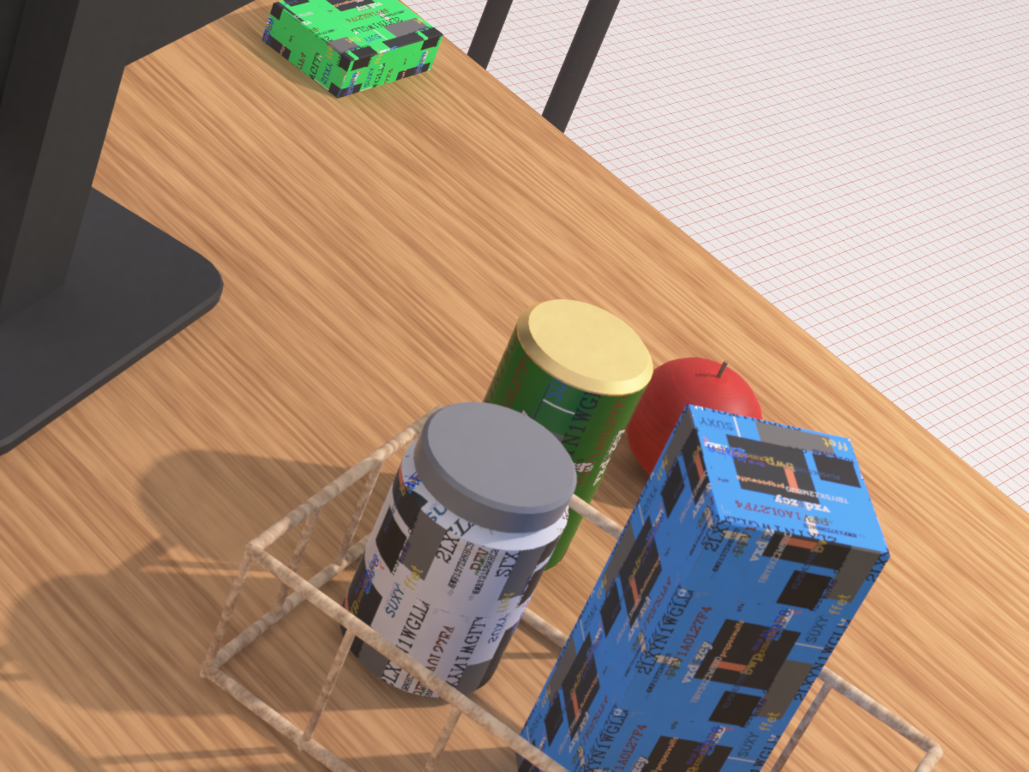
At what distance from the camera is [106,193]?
1170 mm

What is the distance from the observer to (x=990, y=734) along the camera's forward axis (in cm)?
107.2

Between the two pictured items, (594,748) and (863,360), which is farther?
(863,360)

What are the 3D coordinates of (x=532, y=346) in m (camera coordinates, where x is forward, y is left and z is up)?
(0.977, -0.008, 0.017)

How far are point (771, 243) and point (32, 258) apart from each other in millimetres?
1716

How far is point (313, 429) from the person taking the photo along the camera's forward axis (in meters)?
1.07

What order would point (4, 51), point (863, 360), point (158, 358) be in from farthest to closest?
1. point (863, 360)
2. point (158, 358)
3. point (4, 51)

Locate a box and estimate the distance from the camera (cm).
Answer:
[352,41], 133.2 cm

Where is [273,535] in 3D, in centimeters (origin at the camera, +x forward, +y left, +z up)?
(88.8, 9.8, -6.1)

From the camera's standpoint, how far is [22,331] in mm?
1040

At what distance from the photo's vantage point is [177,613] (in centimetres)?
94.5

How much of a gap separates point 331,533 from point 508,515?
15.4cm

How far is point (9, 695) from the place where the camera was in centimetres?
87.7

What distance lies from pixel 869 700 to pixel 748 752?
0.09 m

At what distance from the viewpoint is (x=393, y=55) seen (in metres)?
1.35

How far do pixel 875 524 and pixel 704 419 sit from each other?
0.247ft

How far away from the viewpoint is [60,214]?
1031 millimetres

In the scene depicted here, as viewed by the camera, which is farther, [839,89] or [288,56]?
[839,89]
